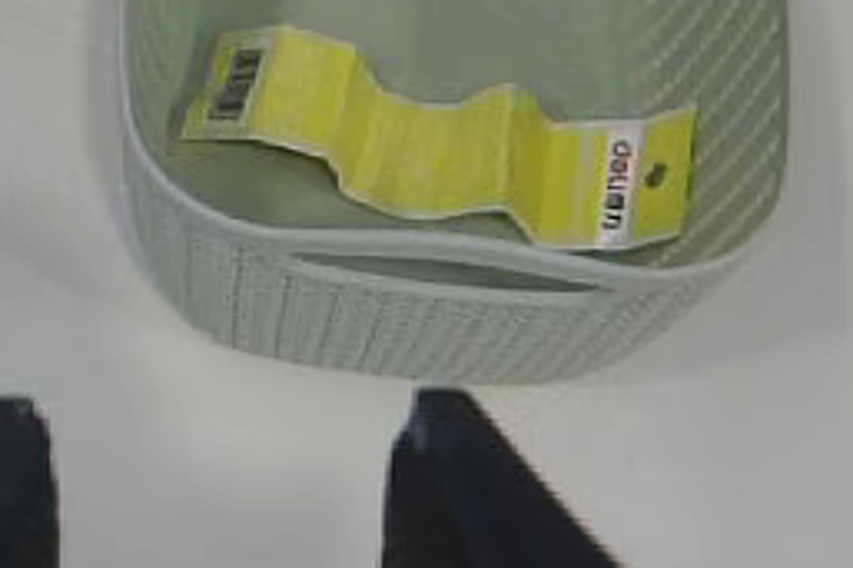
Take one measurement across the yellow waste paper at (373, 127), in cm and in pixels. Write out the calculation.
True size ≈ 12.9 cm
Edge pixels: (203, 93), (685, 190)
Apparent size = √((685 − 203)² + (190 − 93)²) = 492 px
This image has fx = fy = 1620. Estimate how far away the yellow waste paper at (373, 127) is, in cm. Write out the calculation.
Distance = focal length × true size / apparent size = 1620 × 12.9 / 492 = 42.5 cm
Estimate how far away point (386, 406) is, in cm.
41.3
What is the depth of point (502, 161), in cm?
43.3
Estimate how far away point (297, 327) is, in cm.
38.5
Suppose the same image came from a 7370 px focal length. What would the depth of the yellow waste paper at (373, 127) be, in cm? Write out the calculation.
Distance = focal length × true size / apparent size = 7370 × 12.9 / 492 = 193.2 cm
